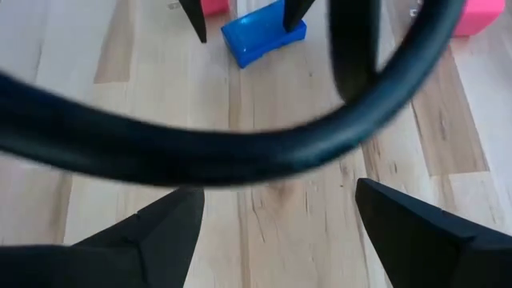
### Poking the red plug block seen at (477, 15) so it drifts toward the small blue block seen at (254, 33): left or right side, as the camera sees it?
Right

### Reading the image from right to left, which do you come to first, the red plug block seen at (477, 15) or the small blue block seen at (254, 33)?
The red plug block

